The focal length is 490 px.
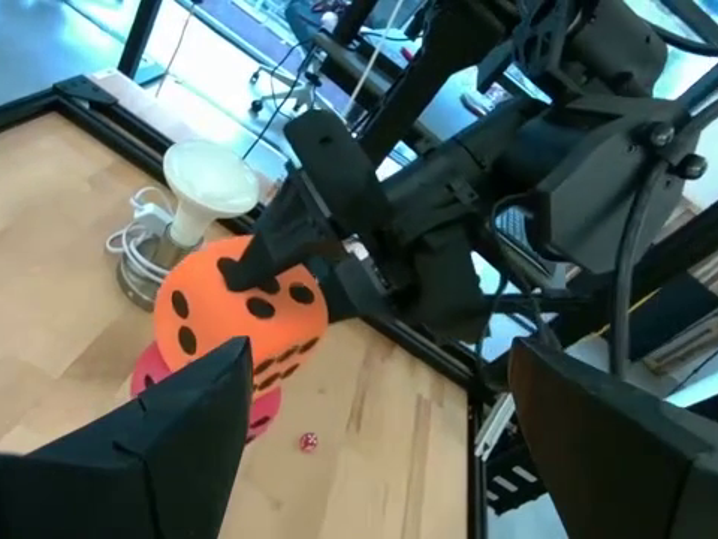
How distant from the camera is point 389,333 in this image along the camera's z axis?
2.396 ft

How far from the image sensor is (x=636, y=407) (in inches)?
2.94

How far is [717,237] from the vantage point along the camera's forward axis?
1.806 feet

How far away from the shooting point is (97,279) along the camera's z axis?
49.7 centimetres

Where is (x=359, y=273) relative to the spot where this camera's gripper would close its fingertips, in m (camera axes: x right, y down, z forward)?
(-0.004, -0.018, 0.173)

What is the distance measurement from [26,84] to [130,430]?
2340 mm

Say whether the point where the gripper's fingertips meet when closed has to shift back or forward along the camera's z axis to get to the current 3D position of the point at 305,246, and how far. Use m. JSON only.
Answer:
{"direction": "forward", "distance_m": 0.148}

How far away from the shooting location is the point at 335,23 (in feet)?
3.571

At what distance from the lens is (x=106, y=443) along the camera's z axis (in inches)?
2.34

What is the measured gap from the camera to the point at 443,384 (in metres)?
0.744

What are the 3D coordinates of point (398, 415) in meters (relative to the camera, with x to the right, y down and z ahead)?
(0.051, 0.193, 0.640)

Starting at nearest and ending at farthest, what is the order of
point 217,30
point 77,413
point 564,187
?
1. point 564,187
2. point 77,413
3. point 217,30

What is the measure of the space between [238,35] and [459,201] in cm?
324.1

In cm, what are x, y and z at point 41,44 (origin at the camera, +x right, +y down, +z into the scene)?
(-141.3, -100.1, 206.1)

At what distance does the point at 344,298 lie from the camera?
11.57 inches

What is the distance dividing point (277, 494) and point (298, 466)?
1.59 inches

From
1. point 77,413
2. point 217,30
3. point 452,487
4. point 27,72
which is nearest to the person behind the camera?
point 77,413

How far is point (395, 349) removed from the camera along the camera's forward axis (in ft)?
2.389

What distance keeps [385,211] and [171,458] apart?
0.206 meters

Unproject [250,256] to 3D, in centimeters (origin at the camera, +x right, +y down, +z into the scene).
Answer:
(-6.3, -0.7, 27.6)

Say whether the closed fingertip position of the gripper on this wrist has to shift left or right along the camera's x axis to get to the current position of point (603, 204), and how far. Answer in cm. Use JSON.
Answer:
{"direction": "right", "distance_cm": 11.5}

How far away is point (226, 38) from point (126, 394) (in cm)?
312.9

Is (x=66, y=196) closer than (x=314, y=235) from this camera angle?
No

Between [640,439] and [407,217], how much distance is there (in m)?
0.208

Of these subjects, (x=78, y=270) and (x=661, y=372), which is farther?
(x=661, y=372)

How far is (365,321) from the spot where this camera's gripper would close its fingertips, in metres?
0.619
